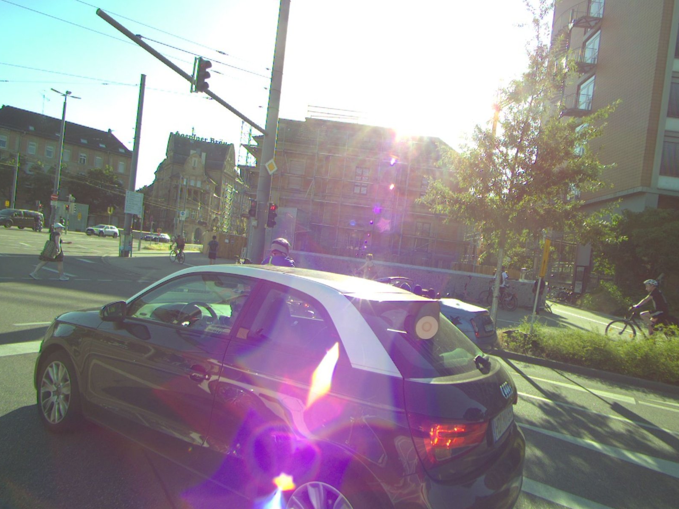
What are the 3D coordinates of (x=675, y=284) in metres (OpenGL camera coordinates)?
(22.24, -1.92, -26.72)

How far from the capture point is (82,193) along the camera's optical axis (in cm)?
7501

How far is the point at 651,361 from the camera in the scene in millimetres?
7857

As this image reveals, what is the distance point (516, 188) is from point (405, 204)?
28.8 meters

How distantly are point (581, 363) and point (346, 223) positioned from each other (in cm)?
3026

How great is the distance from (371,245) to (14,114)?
77.1m

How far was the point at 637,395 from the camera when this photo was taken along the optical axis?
6.88m

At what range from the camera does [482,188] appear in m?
9.77

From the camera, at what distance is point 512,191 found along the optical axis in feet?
29.3

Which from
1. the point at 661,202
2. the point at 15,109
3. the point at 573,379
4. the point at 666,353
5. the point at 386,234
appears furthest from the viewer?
the point at 15,109

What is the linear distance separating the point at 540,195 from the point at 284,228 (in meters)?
22.6

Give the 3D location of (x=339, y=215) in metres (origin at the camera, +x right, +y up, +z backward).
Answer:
(0.01, 3.31, -37.55)

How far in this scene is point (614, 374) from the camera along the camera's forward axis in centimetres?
787

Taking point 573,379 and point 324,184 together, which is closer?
point 573,379

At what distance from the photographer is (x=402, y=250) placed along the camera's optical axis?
38571mm

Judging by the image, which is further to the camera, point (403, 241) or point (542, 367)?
point (403, 241)

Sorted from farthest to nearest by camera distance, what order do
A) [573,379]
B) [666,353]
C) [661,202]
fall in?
[661,202] → [666,353] → [573,379]

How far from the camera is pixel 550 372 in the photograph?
312 inches

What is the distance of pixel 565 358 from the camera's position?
8882mm

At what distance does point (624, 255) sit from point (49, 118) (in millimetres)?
96154

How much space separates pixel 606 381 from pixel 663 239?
1877cm

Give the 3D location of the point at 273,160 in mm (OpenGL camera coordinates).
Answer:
(-2250, 3087, -14579)

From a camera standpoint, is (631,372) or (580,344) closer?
(631,372)
